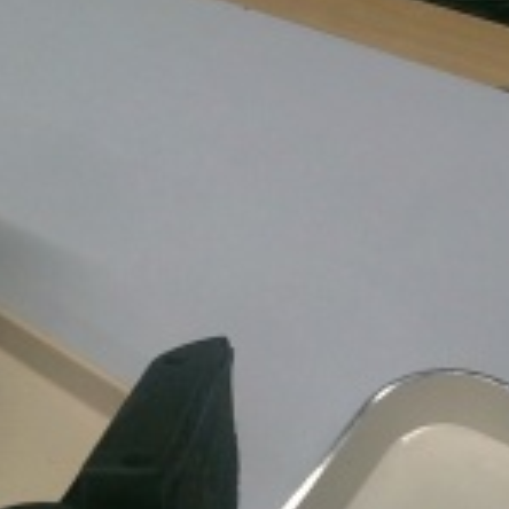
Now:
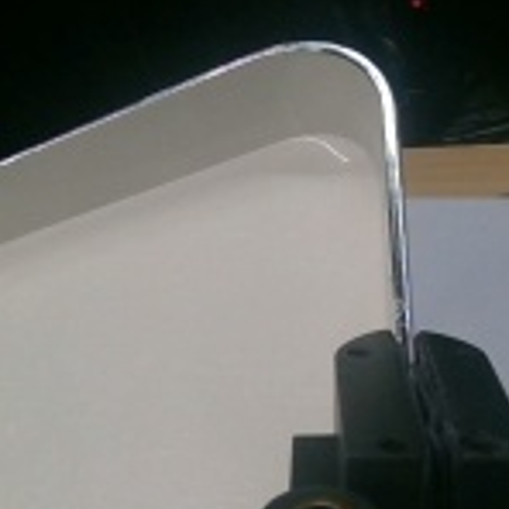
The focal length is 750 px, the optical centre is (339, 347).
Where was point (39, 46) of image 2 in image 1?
out of view
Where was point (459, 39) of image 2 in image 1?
out of view
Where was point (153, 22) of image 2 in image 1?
out of view
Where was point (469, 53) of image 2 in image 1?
out of view
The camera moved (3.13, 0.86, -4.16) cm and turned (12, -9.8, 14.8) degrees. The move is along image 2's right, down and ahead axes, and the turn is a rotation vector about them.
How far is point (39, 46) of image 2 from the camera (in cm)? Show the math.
In image 1: out of view, so can't triangulate
Estimated depth ~ 128.3 cm
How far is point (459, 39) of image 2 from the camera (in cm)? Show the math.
In image 1: out of view, so can't triangulate
Estimated depth ~ 192.9 cm
